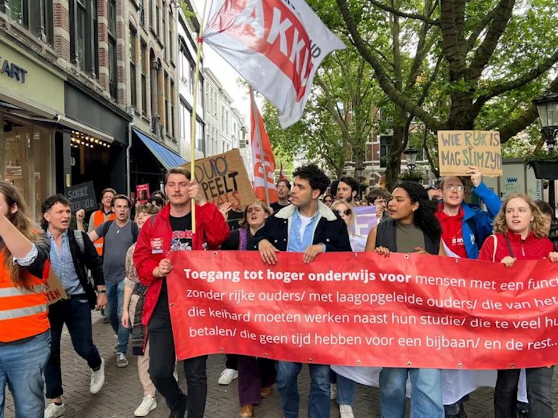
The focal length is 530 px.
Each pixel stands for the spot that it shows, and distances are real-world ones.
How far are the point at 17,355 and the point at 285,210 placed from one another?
2.16 m

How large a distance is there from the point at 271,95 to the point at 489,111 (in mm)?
15115

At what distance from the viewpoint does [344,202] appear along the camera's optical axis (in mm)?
6512

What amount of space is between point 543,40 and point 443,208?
45.2ft

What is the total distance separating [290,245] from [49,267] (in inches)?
69.8

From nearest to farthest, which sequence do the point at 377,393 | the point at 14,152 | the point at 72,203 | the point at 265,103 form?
the point at 377,393, the point at 72,203, the point at 14,152, the point at 265,103

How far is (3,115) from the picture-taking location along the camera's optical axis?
11464 millimetres

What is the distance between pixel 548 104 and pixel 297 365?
727 cm

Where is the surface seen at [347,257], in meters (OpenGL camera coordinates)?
(0.50, -0.35, -3.82)

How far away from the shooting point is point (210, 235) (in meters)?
4.09

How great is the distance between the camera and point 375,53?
18.6m

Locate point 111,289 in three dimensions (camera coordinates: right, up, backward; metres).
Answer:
(-1.92, -0.93, -6.09)

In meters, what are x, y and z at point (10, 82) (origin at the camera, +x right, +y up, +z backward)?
(-5.51, 2.60, -10.98)

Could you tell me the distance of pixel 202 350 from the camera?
12.6 feet

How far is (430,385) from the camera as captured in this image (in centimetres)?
363

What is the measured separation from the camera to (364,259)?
12.5 ft

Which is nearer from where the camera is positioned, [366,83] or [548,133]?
[548,133]

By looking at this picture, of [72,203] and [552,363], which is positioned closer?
[552,363]

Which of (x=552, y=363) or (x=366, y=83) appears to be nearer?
(x=552, y=363)

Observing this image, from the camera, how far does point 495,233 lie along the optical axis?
3935mm

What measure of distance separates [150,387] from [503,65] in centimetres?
1728

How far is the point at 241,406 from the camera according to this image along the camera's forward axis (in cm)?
454

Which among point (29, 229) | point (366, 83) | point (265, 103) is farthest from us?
point (265, 103)
